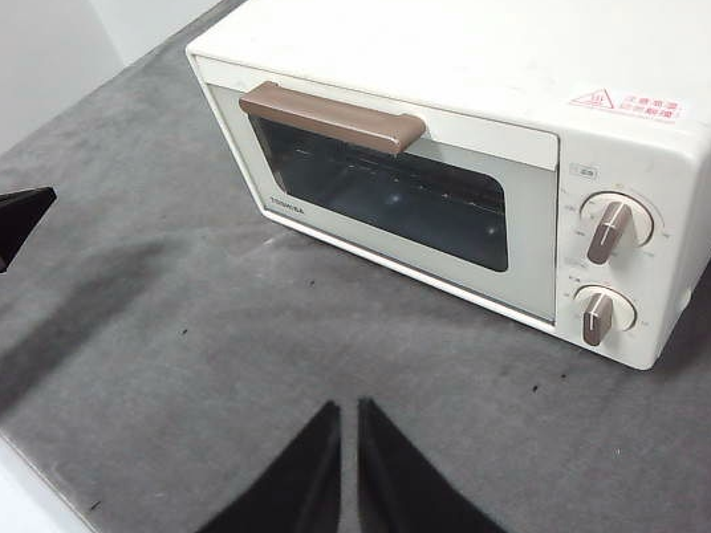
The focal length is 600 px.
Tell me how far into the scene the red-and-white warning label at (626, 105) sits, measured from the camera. The range from the camera to the red-and-white warning label at (626, 105) is 29.5 centimetres.
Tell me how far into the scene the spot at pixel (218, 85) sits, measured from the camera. The range from the camera to the spot at pixel (218, 85) is 46.2 centimetres.
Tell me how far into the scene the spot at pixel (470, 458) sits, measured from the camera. The range from the camera to the spot at pixel (470, 458) is 40.3 centimetres.
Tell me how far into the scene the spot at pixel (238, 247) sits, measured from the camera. The range from the camera to the spot at pixel (238, 247) is 59.4 centimetres.
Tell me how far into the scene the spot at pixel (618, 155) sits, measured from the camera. The range from the camera to the spot at pixel (618, 155) is 28.7 centimetres.
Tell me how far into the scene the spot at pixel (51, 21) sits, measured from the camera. The range from the camera to the spot at pixel (51, 21) is 137.4 centimetres.
